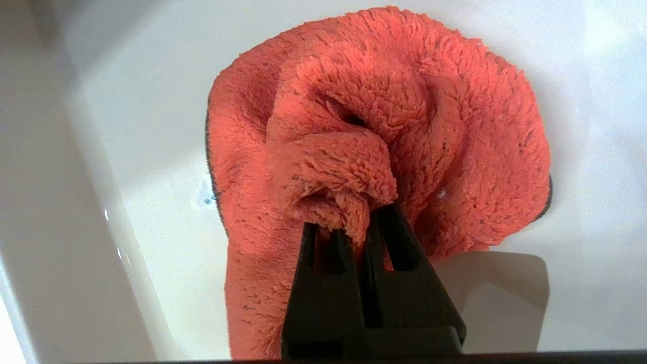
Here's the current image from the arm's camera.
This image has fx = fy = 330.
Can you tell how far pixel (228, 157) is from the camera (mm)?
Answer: approx. 116 mm
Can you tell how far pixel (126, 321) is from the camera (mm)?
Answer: approx. 201 mm
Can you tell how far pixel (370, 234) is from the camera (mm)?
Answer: approx. 92 mm
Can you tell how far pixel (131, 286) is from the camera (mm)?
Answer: approx. 203 mm
